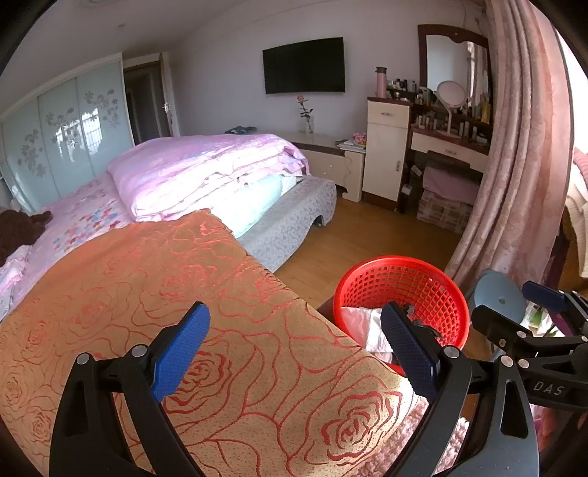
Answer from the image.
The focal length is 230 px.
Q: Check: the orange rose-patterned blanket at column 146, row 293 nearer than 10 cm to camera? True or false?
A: false
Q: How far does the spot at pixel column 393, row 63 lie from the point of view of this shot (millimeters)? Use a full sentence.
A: Relative to the camera, the spot at pixel column 393, row 63 sits at a depth of 1206 mm.
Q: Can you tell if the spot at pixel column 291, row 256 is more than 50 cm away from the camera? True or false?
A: true
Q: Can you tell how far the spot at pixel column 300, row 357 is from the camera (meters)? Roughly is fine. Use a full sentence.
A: From the lens, the spot at pixel column 300, row 357 is about 0.19 m away.
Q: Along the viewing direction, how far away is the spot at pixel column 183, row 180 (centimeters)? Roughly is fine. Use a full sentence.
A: Looking through the camera, the spot at pixel column 183, row 180 is about 72 cm away.
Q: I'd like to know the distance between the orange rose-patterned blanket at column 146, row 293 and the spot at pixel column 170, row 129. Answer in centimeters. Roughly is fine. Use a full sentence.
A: In the real scene, the orange rose-patterned blanket at column 146, row 293 and the spot at pixel column 170, row 129 are separated by 402 cm, point to point.
